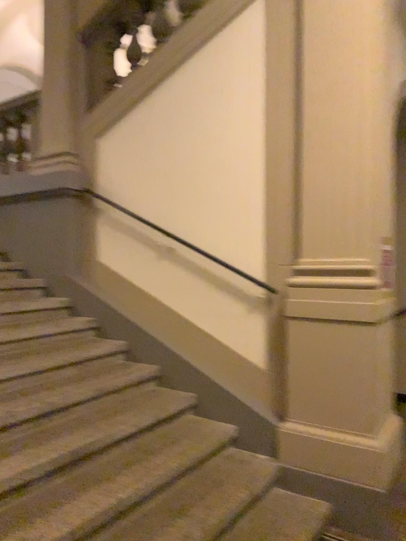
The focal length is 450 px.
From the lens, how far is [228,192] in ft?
10.4

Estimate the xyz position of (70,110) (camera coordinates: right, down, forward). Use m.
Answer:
(-1.18, -1.38, 4.00)

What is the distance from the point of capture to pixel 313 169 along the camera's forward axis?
276cm

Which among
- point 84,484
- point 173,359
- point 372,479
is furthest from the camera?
point 173,359

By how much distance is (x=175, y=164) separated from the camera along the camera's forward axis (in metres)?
3.41

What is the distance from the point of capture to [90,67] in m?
3.94

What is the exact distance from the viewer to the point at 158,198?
3.50 meters

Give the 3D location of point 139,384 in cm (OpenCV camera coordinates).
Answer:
(-42, 81, 305)

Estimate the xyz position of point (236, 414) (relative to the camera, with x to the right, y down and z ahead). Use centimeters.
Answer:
(23, 98, 296)

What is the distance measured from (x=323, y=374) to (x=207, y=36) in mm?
2431

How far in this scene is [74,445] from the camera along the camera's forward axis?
2322 millimetres

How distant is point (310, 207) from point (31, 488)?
6.90ft

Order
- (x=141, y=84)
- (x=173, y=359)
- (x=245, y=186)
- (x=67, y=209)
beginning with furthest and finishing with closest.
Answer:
(x=67, y=209) → (x=141, y=84) → (x=173, y=359) → (x=245, y=186)

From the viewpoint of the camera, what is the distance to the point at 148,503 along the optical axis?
219 centimetres

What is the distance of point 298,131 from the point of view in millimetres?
2781

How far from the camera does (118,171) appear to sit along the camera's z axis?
377 cm

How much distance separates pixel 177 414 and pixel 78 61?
10.2 ft

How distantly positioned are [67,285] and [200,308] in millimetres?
1292

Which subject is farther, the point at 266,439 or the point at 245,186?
the point at 245,186

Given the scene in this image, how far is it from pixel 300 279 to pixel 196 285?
34.8 inches

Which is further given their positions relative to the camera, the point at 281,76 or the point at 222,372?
the point at 222,372

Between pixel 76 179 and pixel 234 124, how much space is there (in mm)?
1578

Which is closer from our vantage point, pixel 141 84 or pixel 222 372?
pixel 222 372
